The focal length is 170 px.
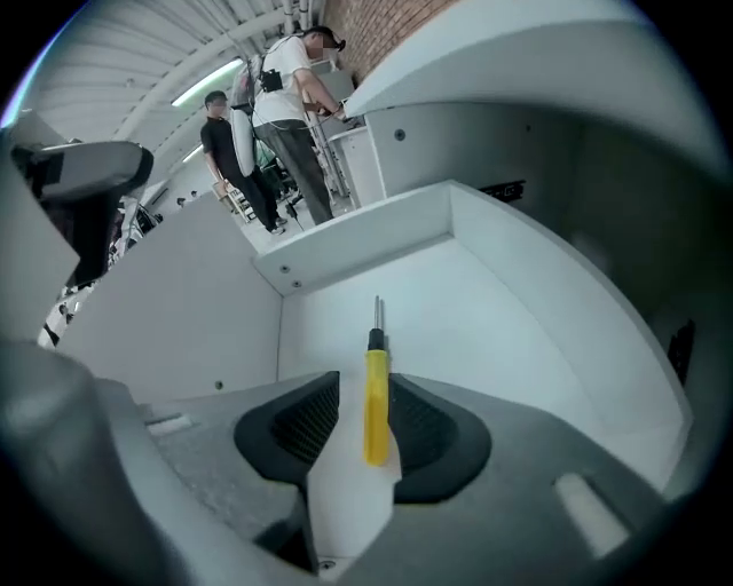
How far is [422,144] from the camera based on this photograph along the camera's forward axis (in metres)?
0.177

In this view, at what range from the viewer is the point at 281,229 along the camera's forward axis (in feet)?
6.717

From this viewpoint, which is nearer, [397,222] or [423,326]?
[423,326]

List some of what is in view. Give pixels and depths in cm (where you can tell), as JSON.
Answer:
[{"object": "open white drawer", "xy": [493, 309], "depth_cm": 15.8}, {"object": "yellow-handled screwdriver", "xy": [375, 395]}]

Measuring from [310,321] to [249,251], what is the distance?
133mm

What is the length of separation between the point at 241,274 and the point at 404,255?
0.219m

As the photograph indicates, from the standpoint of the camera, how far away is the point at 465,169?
20.7 centimetres

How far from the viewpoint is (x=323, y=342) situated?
19.1 cm

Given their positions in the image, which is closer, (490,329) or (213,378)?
(213,378)

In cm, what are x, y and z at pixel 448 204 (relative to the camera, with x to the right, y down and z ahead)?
(12.0, -12.1, 21.2)

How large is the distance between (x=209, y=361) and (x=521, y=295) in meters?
0.306

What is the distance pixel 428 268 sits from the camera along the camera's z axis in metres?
0.216

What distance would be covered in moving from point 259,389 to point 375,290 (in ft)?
0.549

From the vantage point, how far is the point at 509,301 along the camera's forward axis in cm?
15.6

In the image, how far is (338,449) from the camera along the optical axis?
12.1 centimetres

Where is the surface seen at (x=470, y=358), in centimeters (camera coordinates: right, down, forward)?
(10.0, 6.3, 13.9)

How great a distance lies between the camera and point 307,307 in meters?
0.230

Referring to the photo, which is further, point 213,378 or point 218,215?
point 218,215
